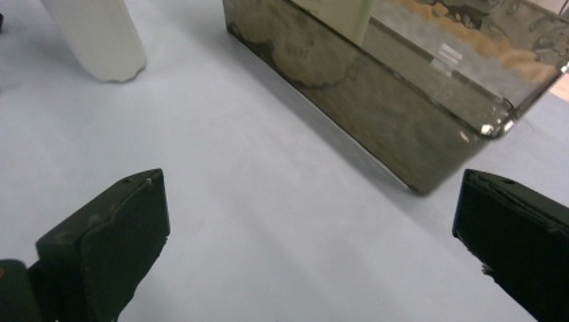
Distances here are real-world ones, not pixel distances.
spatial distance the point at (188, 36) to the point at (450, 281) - 31.1 cm
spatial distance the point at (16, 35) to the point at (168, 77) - 16.7 cm
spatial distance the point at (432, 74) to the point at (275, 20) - 16.5 cm
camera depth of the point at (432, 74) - 28.6 cm
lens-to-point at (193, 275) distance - 17.9 cm
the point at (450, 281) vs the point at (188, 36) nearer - the point at (450, 281)
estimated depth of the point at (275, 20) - 23.2 cm
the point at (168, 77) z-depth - 26.8 cm
